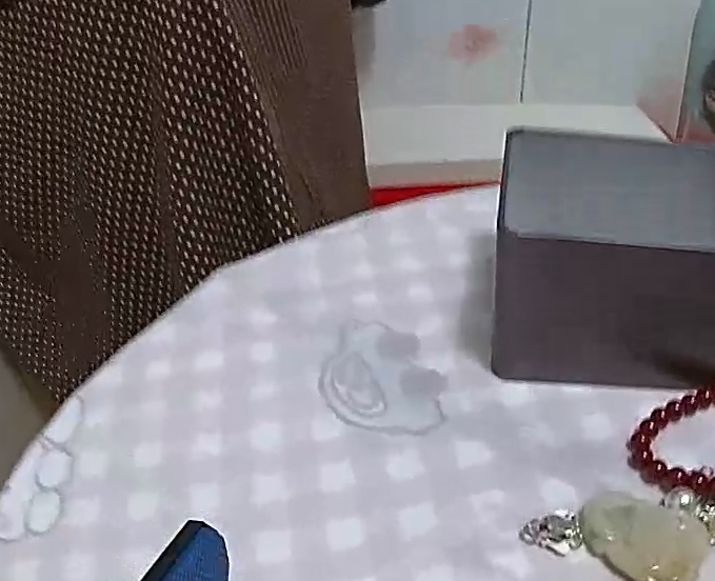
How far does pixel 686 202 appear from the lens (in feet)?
0.906

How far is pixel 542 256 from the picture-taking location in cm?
21.1

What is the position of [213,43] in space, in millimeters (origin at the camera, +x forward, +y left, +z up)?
(563, 140, 228)

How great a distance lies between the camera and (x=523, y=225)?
0.306m

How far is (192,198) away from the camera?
0.624m

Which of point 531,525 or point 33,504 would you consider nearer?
point 531,525

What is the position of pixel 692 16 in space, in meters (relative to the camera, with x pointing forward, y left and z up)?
(1.175, -0.689, 0.616)

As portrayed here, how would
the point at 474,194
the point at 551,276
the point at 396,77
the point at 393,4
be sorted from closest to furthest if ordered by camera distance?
the point at 551,276, the point at 474,194, the point at 393,4, the point at 396,77

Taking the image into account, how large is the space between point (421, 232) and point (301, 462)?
157 mm

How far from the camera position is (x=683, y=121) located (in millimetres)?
1299

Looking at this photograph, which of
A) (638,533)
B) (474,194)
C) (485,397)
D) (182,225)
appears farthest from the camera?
(182,225)

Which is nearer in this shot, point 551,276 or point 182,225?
point 551,276

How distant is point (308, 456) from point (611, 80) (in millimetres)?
1314

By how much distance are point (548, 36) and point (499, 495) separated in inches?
49.57

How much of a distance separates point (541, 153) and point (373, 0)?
0.957 metres

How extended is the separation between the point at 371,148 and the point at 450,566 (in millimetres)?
1057

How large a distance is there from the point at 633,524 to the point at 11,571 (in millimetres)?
217

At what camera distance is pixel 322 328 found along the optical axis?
0.286 metres

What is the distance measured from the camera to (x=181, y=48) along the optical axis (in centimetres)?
55.6

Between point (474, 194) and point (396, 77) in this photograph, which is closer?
point (474, 194)

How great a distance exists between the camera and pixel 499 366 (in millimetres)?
246

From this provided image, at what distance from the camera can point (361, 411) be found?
0.798ft

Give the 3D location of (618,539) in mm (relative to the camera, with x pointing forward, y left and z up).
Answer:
(175, -78, -76)
